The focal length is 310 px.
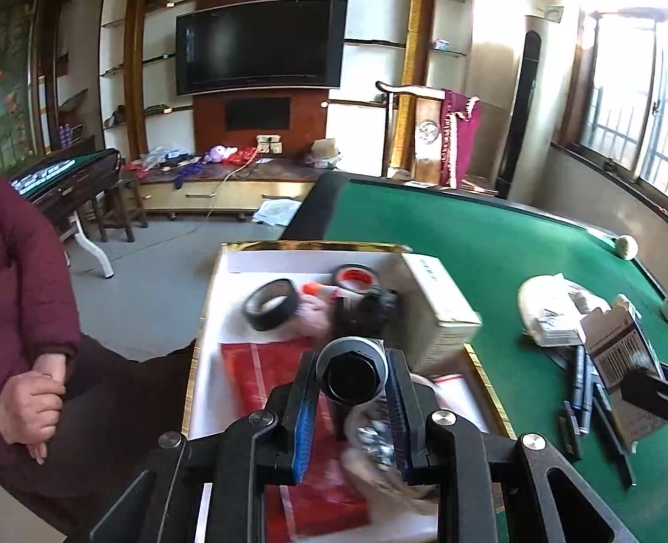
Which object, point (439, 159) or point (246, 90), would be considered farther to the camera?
point (246, 90)

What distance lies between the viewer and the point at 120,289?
1.352m

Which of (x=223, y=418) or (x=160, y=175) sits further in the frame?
(x=160, y=175)

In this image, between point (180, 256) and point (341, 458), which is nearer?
point (341, 458)

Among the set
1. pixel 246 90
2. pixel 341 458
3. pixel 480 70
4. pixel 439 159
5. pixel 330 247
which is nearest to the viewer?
pixel 341 458

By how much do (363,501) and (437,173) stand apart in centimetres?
119.0

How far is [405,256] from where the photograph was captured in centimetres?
28.1

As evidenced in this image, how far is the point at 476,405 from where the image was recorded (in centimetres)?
19.9

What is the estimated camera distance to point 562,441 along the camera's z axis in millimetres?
187

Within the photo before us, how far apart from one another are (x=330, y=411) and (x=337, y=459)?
36 millimetres

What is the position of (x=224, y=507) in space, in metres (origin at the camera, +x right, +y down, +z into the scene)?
(-0.022, 0.044, 0.042)

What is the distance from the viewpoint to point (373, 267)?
0.357 meters

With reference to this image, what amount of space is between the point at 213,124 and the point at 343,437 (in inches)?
91.71

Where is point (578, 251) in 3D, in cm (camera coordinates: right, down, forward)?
(51.6, -5.1, 49.1)

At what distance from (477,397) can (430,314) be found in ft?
0.255

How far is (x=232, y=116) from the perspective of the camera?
1918mm

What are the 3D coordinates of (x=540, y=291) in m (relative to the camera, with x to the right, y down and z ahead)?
(0.299, 0.027, 0.369)

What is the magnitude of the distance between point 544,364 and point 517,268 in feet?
0.644

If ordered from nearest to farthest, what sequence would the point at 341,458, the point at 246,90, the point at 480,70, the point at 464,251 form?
the point at 341,458, the point at 464,251, the point at 480,70, the point at 246,90

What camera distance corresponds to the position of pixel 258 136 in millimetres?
2007

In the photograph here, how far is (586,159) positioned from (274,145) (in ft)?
6.899

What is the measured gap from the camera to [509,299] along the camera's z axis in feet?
1.153

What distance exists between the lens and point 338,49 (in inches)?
60.86
